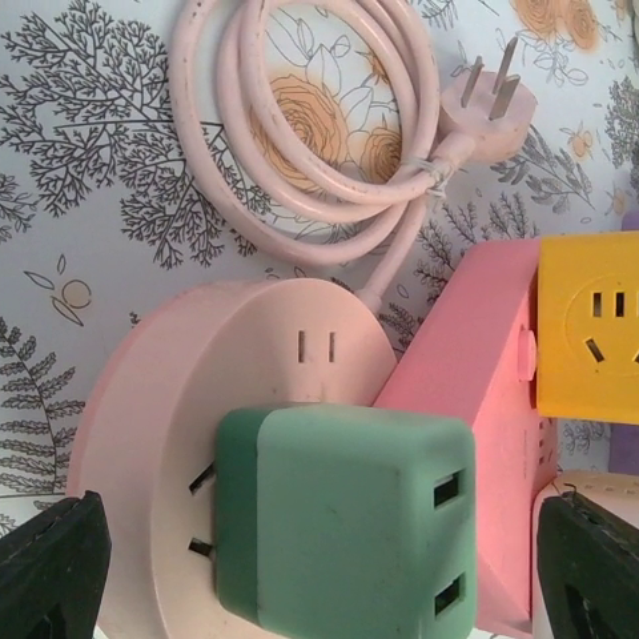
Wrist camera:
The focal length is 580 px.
If a cloth were dragged sideways across the view toward the right, which would be the final one it met, the pink power strip or the green adapter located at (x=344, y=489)?
Answer:
The pink power strip.
Measuring distance in pixels from the image's bottom edge, which of the green adapter or the pink power strip is closer?
Answer:
The green adapter.
To look directly at the pink power strip, should a person facing the camera head-on turn right or left?
Answer:
Left.
If the photo is rotated 90 degrees clockwise, which ends up farther left: the green adapter or the pink power strip?
Answer:
The green adapter.
If a robot cleared objects in order of distance from the camera, nearest first, would the pink power strip be cleared before the green adapter?
Answer:
No.
